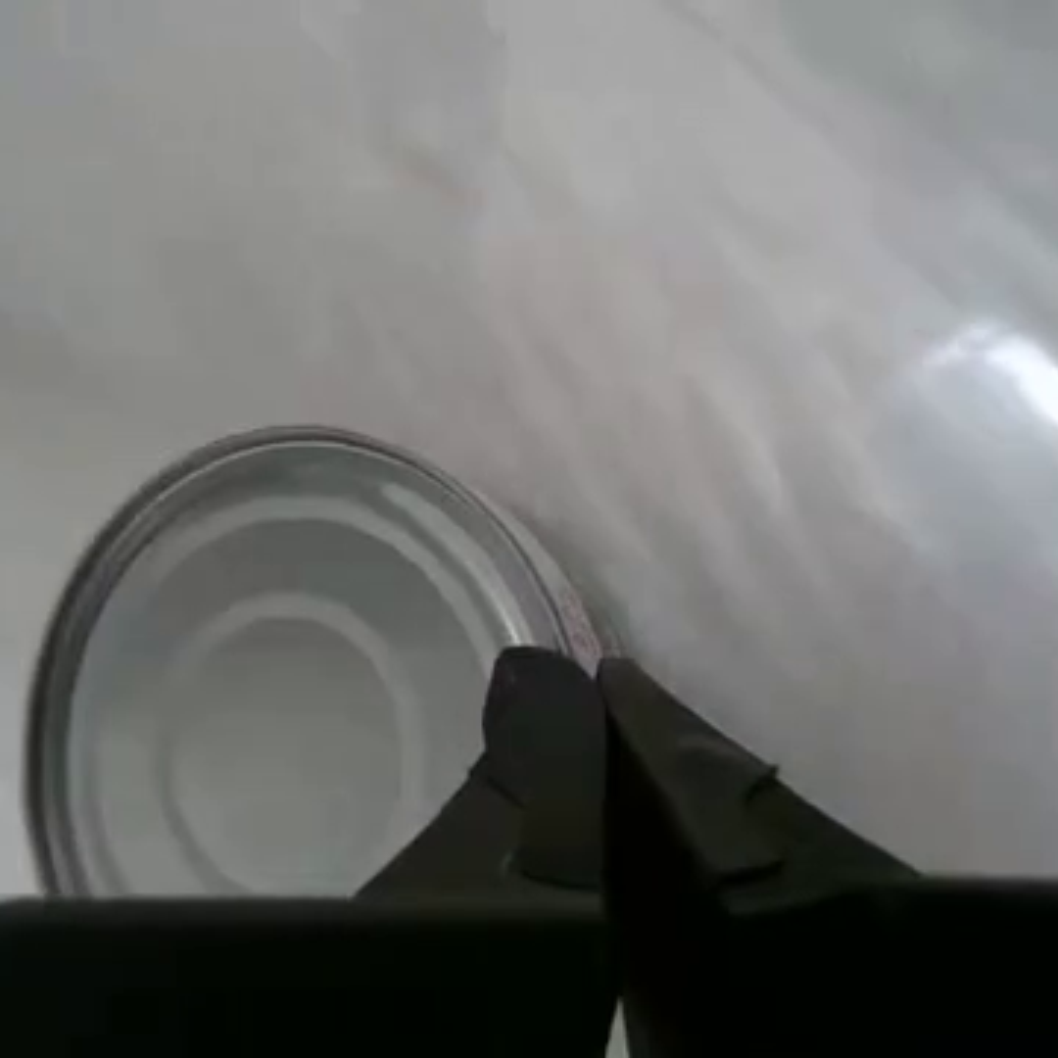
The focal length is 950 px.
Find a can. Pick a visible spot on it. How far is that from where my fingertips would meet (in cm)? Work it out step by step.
Where the fingertips would meet: at (593, 690), depth: about 10.9 cm
Can: at (307, 586), depth: about 15.3 cm
Forward = object depth - fingertip depth = 15.3 - 10.9 = 4.4 cm
Right of the fingertips: about -4.2 cm
Down from the fingertips: about -0.9 cm
Total distance = sqrt(forward^2 + right^2 + down^2) = sqrt(4.4^2 + (-4.2)^2 + (-0.9)^2) = 6.1 cm
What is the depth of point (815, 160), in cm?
13.8
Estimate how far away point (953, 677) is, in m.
0.12
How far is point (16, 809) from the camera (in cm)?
18.6
